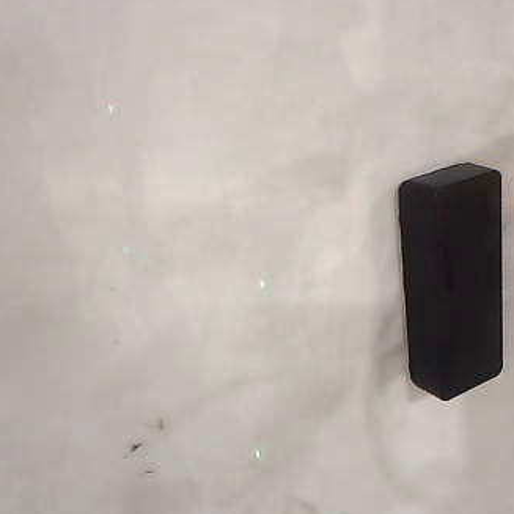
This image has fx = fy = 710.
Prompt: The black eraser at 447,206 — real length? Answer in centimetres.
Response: Probably 12.7 centimetres.

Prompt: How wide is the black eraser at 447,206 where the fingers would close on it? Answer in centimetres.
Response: Close to 5.4 centimetres.

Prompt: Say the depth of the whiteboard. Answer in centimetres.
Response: Approximately 28.4 centimetres.

